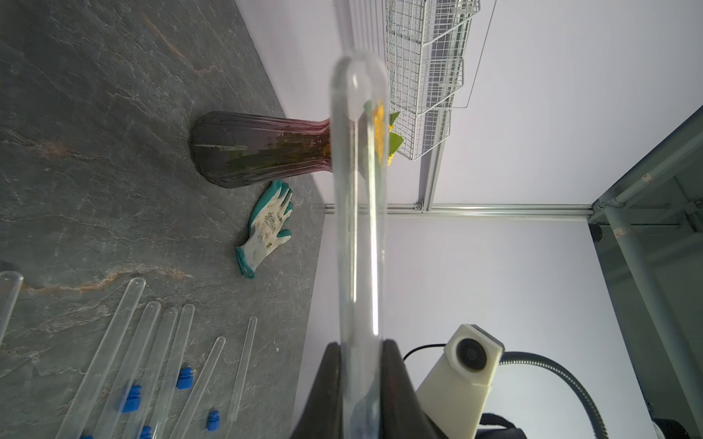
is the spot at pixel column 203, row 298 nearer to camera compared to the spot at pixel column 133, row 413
No.
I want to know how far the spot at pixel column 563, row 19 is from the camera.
The image puts the spot at pixel column 563, row 19 at a depth of 410 millimeters.
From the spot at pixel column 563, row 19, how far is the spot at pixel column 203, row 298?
The distance from the spot at pixel column 563, row 19 to the spot at pixel column 203, row 298 is 700 millimeters.
